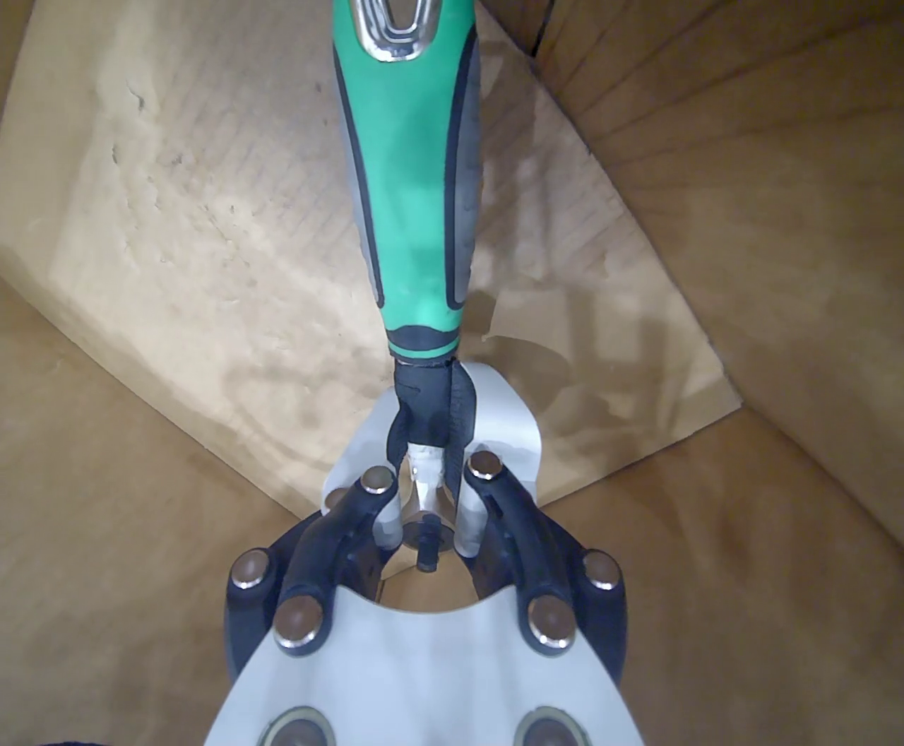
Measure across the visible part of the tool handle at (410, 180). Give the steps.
True span ≈ 7.1 cm
Opposite edges: (406, 30), (416, 364)
Apparent span = √((416 − 406)² + (364 − 30)²) = 334 px
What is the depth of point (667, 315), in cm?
11.9
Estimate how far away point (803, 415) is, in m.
0.087
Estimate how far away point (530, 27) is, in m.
0.078
